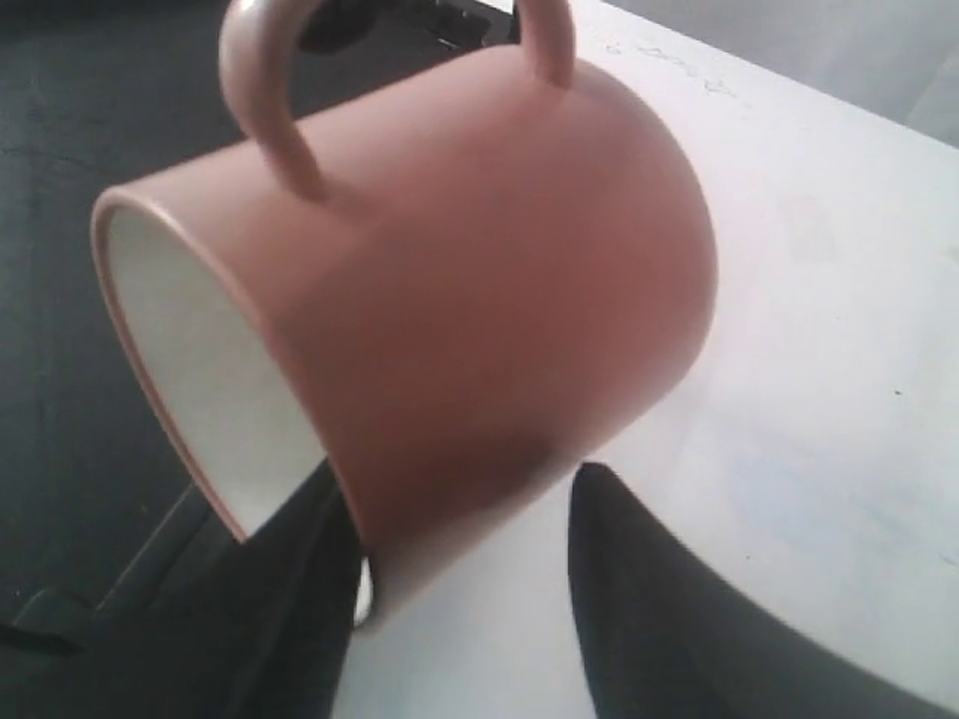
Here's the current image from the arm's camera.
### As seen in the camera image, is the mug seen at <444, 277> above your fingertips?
Yes

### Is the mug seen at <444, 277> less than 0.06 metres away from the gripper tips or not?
Yes

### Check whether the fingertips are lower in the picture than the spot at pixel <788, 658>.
No

